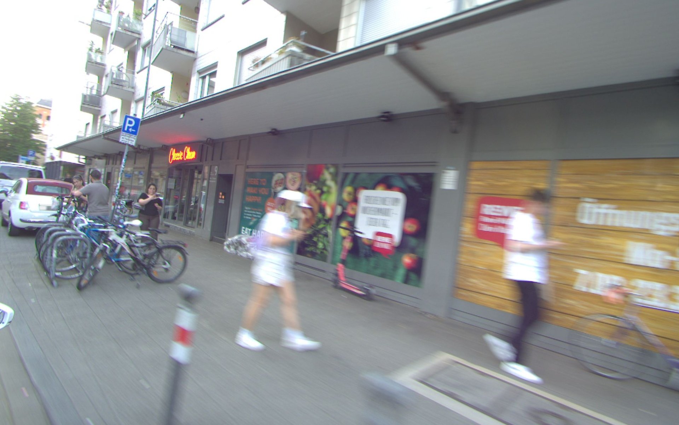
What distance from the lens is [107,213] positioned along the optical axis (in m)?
6.98

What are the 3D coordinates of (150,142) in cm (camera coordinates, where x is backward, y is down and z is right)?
(-1526, -335, -835)

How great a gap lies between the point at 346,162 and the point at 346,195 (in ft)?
2.31

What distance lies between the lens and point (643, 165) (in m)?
4.16

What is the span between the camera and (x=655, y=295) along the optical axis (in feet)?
13.2

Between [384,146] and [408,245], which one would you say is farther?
[384,146]

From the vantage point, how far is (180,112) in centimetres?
956

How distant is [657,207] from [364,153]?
15.2ft

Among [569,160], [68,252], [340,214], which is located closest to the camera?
[569,160]

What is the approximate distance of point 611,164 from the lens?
4.38 metres

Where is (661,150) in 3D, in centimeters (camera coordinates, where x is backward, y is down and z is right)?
(-402, -80, 369)

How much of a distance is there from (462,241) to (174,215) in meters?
13.9

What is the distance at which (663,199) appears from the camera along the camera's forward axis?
4028mm

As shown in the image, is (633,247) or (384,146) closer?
(633,247)

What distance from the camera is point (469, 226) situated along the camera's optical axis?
5.57 meters

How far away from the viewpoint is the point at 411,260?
20.4 feet

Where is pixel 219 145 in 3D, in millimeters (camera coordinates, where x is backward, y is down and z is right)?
(-12036, -2549, -4212)

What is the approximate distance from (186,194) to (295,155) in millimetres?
7981

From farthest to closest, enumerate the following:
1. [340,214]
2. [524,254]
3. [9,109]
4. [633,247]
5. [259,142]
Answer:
[9,109] → [259,142] → [340,214] → [633,247] → [524,254]

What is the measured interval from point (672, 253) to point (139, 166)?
20229 mm

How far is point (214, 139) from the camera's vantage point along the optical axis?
1221 cm

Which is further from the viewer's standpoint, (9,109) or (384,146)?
(9,109)

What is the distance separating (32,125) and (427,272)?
6727cm
